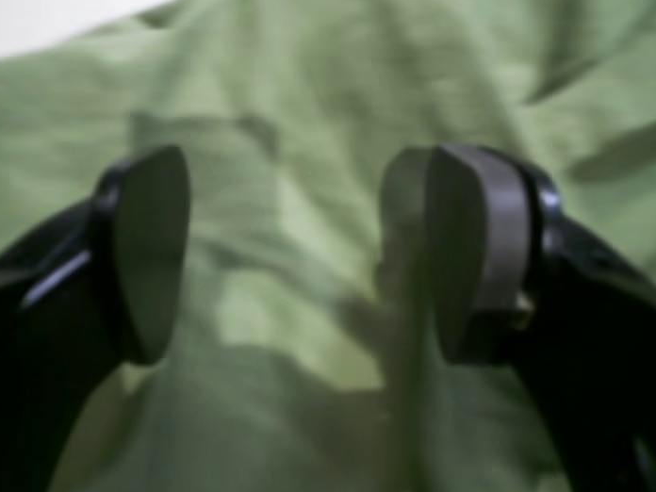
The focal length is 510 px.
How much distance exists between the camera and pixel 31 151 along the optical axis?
142mm

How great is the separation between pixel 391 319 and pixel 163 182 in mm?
72

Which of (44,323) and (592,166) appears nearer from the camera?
(44,323)

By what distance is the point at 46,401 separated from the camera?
7.3 centimetres

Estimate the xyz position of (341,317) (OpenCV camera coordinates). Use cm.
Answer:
(0.4, 1.9, 14.0)

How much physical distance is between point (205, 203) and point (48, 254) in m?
0.070

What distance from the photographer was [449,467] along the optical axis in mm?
134

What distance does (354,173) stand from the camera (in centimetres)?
15.0

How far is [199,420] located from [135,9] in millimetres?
125

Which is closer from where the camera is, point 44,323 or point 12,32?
point 44,323

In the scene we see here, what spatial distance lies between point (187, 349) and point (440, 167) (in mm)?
83

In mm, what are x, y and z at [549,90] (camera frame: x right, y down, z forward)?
(66, -47, 152)

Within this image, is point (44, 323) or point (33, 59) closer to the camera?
point (44, 323)

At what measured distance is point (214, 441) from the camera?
0.135 m

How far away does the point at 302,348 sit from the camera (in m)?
0.139

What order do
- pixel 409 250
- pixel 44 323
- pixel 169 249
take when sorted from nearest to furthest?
1. pixel 44 323
2. pixel 169 249
3. pixel 409 250

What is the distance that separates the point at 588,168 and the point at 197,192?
0.105 meters

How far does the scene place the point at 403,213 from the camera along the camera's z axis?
0.145 metres

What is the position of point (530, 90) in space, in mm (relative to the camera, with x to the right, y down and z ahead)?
(61, -48, 154)

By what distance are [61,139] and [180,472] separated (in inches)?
3.79

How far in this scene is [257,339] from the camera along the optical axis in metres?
0.139

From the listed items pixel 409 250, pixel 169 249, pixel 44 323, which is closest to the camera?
pixel 44 323

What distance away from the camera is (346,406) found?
137 mm
